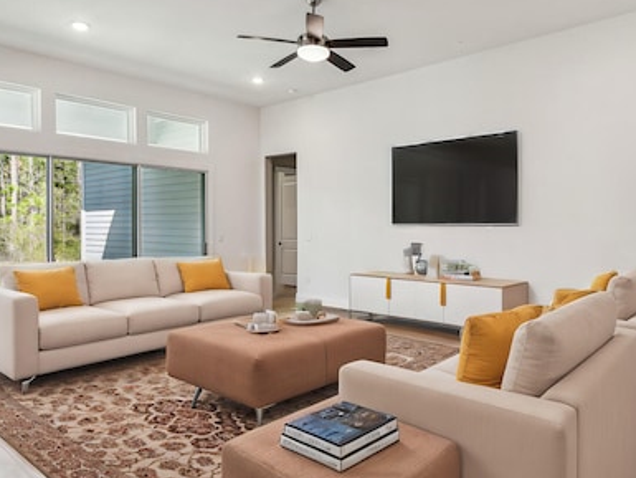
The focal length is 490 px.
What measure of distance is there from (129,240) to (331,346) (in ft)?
13.1

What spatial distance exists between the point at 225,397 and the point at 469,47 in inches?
160

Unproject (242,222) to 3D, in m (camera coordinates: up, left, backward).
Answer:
(0.25, 1.09, -7.30)

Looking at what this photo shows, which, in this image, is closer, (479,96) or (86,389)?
(86,389)

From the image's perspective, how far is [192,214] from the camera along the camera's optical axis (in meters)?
6.87

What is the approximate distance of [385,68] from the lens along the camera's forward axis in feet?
18.5

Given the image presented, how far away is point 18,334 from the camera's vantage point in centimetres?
351

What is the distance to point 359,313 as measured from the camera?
20.1ft

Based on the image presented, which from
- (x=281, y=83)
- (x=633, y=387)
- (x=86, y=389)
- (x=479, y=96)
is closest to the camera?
(x=633, y=387)

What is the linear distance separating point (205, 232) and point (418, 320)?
3.26 metres

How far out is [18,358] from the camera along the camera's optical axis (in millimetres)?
3516

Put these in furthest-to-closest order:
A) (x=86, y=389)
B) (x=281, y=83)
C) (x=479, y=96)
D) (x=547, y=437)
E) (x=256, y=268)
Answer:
(x=256, y=268) > (x=281, y=83) > (x=479, y=96) > (x=86, y=389) > (x=547, y=437)

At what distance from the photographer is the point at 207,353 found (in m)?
3.06

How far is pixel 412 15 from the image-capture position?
4184 mm

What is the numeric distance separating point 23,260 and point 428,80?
482cm

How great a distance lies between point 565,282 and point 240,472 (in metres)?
4.00

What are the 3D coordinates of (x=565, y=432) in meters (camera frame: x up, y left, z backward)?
(-0.51, -0.66, -1.27)

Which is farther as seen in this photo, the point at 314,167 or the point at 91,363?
the point at 314,167

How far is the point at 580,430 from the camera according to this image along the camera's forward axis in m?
1.35

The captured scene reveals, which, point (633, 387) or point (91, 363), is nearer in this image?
point (633, 387)

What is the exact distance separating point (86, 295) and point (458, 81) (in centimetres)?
430

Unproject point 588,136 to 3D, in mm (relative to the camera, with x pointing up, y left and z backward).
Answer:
(943, -2493, -4314)

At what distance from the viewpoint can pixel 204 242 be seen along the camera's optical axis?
6921 mm
